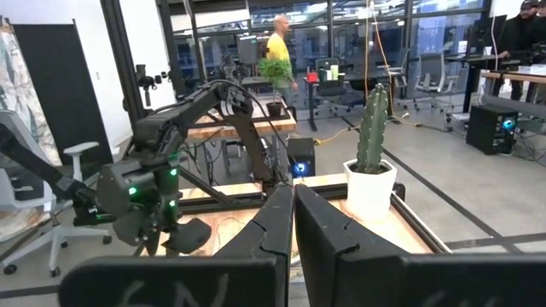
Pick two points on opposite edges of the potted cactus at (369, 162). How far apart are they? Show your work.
True size ≈ 32.7 cm
Edges: (367, 101), (372, 219)
Apparent size = √((372 - 367)² + (219 - 101)²) = 118 px
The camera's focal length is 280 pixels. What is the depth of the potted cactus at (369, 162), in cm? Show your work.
Distance from the camera = focal length · true size / apparent size = 280 · 32.7 / 118 = 77.6 cm
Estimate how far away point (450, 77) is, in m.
4.820
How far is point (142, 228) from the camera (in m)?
0.438
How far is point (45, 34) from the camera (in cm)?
274.7
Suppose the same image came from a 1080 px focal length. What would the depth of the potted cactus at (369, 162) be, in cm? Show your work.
Distance from the camera = focal length · true size / apparent size = 1080 · 32.7 / 118 = 299.3 cm
